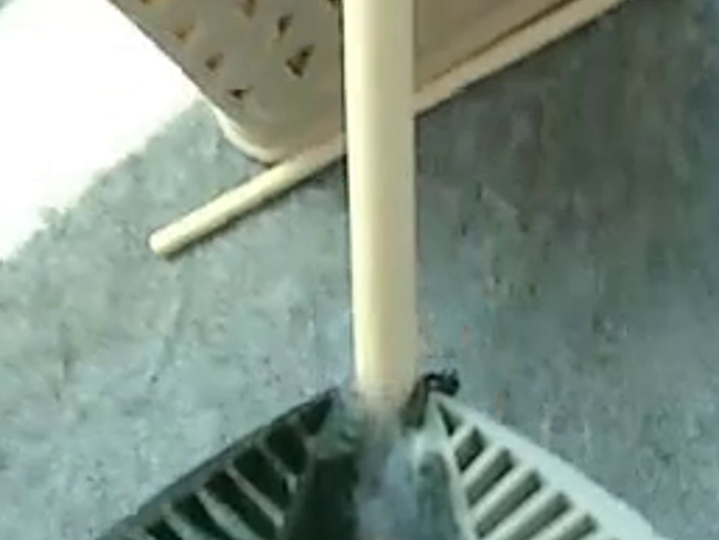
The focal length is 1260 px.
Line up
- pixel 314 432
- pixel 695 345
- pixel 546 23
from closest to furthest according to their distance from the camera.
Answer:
pixel 314 432 → pixel 695 345 → pixel 546 23

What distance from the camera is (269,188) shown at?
0.32 meters

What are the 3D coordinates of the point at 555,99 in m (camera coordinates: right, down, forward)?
(0.048, -0.041, 0.303)

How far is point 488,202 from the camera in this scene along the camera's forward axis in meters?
0.30

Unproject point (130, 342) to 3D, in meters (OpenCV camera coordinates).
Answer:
(-0.057, 0.018, 0.318)

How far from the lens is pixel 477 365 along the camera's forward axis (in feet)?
0.95

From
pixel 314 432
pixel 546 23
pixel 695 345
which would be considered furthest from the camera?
pixel 546 23

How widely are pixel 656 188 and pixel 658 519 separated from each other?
0.246 ft

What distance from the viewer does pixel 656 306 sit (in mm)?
282

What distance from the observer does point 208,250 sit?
12.55 inches

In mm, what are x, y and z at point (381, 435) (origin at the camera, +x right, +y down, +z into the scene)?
(2, 17, 133)

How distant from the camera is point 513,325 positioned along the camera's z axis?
0.29 meters

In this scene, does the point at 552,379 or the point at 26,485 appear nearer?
the point at 552,379

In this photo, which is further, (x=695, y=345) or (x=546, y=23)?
(x=546, y=23)

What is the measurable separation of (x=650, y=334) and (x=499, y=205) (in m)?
0.05

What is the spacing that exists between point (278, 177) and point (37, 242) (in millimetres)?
68

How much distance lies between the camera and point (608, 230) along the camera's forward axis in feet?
0.95

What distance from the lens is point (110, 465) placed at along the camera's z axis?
309 millimetres

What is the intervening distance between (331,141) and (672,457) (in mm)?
113

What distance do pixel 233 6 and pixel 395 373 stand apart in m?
0.15

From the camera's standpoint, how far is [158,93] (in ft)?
1.10

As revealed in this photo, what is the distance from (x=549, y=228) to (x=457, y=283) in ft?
0.08

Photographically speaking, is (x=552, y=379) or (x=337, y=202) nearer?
(x=552, y=379)
